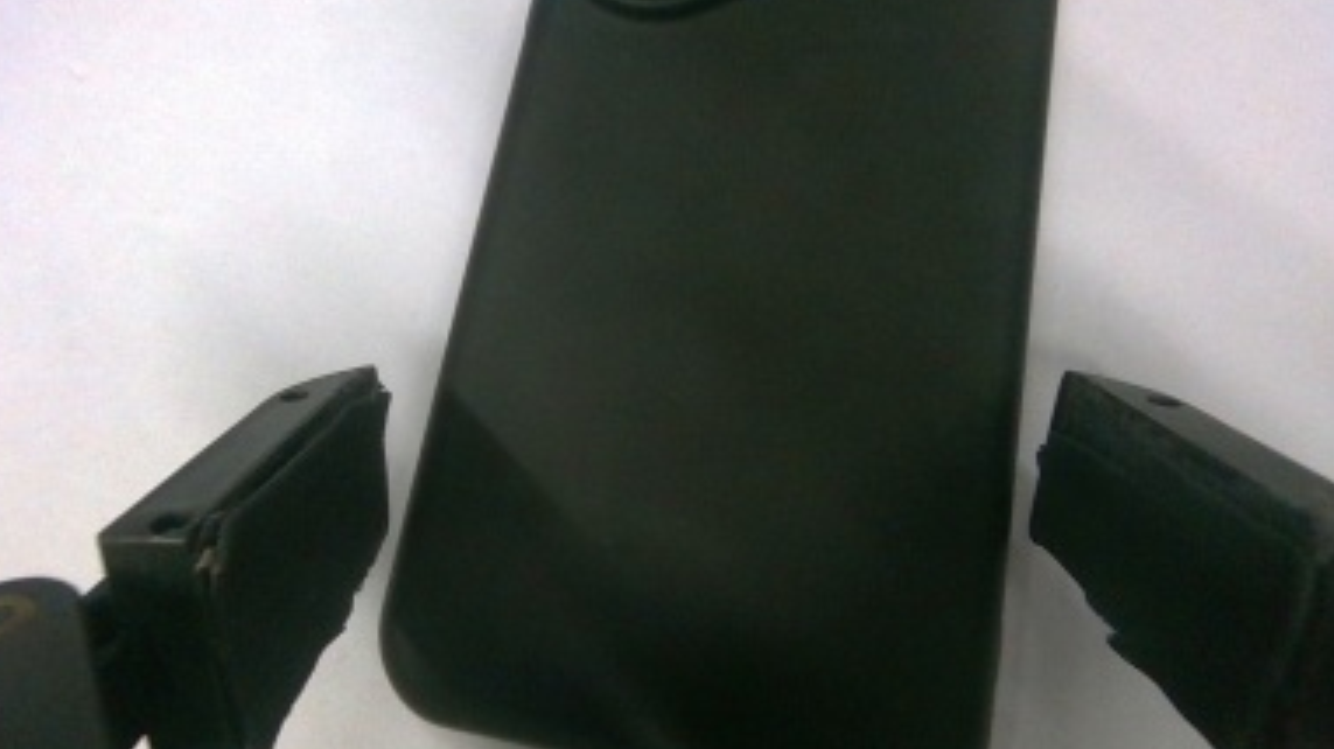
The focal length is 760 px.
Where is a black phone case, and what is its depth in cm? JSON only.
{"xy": [691, 603], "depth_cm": 8.5}
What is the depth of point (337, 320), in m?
0.113
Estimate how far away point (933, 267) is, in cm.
9.8
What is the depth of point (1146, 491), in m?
0.070
